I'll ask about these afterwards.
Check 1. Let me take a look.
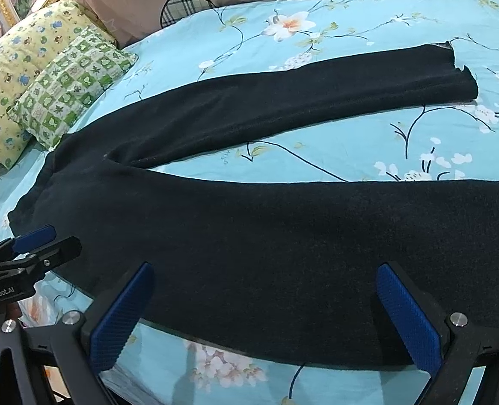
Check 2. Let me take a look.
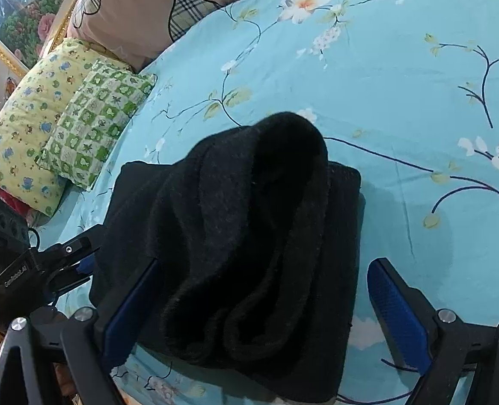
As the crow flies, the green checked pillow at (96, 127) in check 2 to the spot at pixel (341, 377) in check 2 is 26.9 inches.
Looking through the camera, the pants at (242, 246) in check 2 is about 3.7 inches away.
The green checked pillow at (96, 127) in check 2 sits 22.1 inches from the camera.
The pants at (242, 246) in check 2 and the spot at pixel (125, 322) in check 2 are 2.0 inches apart.
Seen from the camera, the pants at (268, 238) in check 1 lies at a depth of 6.9 inches.
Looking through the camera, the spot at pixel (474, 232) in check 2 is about 3.6 inches away.
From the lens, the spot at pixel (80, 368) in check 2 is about 1.9 inches away.
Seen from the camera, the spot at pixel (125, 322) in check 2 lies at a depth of 3.1 inches.
